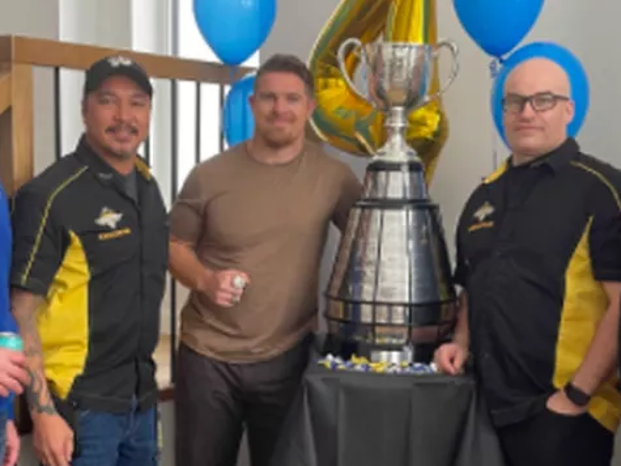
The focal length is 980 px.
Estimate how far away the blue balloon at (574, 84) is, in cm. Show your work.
Endpoints: (569, 49), (569, 137)
Physical size ≈ 18.6 cm
Size in pixels = 137 - 49 = 88 px
Depth = focal length · physical size / size in pixels = 980 · 18.6 / 88 = 207.1 cm
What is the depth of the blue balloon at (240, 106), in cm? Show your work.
Endpoints: (240, 78), (239, 144)
Physical size ≈ 16.7 cm
Size in pixels = √((240 - 239)² + (144 - 78)²) = 66 px
Depth = focal length · physical size / size in pixels = 980 · 16.7 / 66 = 248.0 cm
